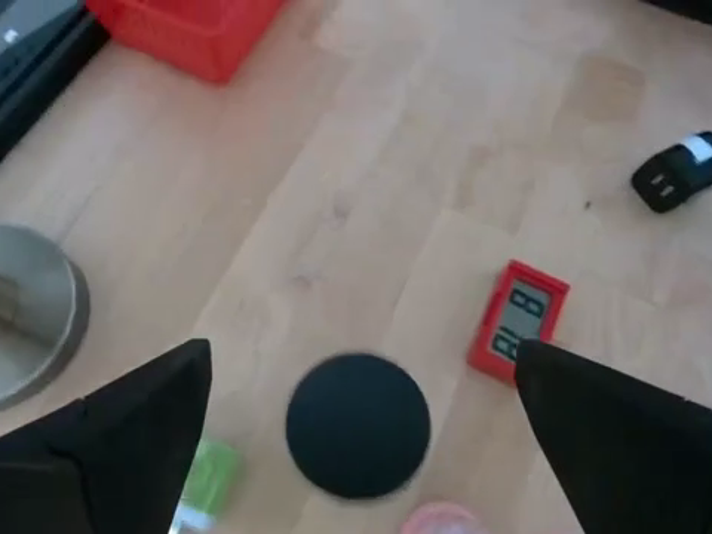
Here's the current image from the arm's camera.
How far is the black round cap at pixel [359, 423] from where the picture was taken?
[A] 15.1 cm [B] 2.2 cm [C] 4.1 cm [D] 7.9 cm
[A]
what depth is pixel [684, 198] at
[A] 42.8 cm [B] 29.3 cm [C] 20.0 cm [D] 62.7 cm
[B]
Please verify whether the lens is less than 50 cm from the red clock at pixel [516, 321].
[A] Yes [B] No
[A]
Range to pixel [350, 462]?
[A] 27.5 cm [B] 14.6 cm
[B]
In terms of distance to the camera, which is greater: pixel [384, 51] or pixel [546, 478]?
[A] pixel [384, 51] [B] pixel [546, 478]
[A]
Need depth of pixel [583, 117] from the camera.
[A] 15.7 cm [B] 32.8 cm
[B]
